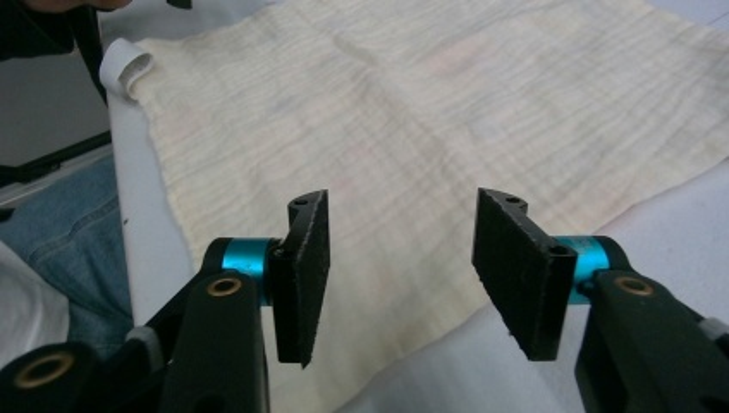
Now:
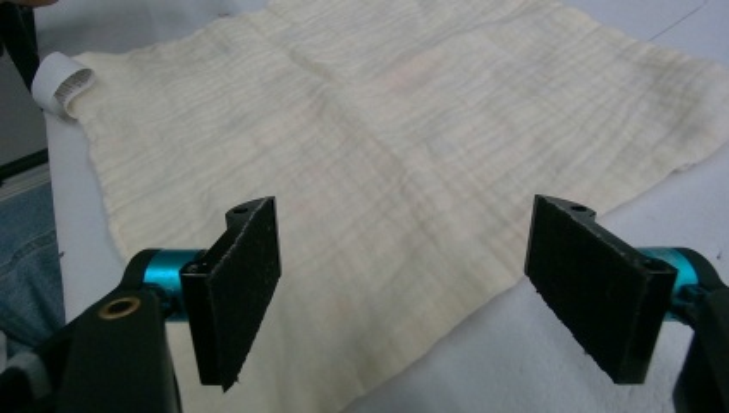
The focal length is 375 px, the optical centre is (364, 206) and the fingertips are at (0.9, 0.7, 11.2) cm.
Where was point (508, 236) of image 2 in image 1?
[548, 216]
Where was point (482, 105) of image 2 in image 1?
[525, 90]
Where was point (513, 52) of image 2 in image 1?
[559, 37]
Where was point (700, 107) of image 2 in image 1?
out of view
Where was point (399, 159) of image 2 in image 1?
[441, 140]
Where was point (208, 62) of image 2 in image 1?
[257, 48]
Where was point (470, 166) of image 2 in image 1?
[511, 148]
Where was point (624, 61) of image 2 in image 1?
[679, 45]
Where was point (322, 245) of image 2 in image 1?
[364, 219]
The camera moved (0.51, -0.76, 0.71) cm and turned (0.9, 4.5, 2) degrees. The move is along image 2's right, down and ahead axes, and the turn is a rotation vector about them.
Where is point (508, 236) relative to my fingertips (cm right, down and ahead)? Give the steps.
Match in image 1: (548, 216)
Lens distortion: small
Without the rotation = (548, 216) rotated by (-0.9, -4.5, -2) degrees = (513, 216)
Shift in y = 216 - 236 = -20 px
Pixels from centre = 216 - 206 = 10 px
Depth = (focal length * move down - pixels from centre * move ahead) / shift = (375 * (-0.76) - 10 * 0.71) / (-20) = (-285 - 7.1) / (-20) = -292.1 / (-20) = 14.6 cm
Right of the camera = (x - centre x) * depth / focal length = (508 - 364) * 14.6 / 375 = 5.6 cm
Down from the camera = (y - centre y) * depth / focal length = (236 - 206) * 14.6 / 375 = 1.2 cm
From the fingertips = (right, down, depth) - fingertips = (5.6, 1.2, 14.6) - (0.9, 0.7, 11.2) = (4.7, 0.5, 3.4) cm
Between the fingers? no
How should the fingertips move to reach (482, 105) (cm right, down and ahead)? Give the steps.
Match in image 1: (525, 90)
Lens distortion: small
Without the rotation = (525, 90) rotated by (-0.9, -4.5, -2) degrees = (487, 95)
Shift in y = 95 - 105 = -10 px
Pixels from centre = 95 - 206 = -111 px
Depth = (focal length * move down - pixels from centre * move ahead) / shift = (375 * (-0.76) - (-111) * 0.71) / (-10) = (-285 - (-78.81)) / (-10) = -206.19 / (-10) = 20.6 cm
Right of the camera = (x - centre x) * depth / focal length = (482 - 364) * 20.6 / 375 = 6.5 cm
Down from the camera = (y - centre y) * depth / focal length = (105 - 206) * 20.6 / 375 = -5.5 cm
From the fingertips = (right, down, depth) - fingertips = (6.5, -5.5, 20.6) - (0.9, 0.7, 11.2) = (5.6, -6.2, 9.4) cm
Between the fingers? no
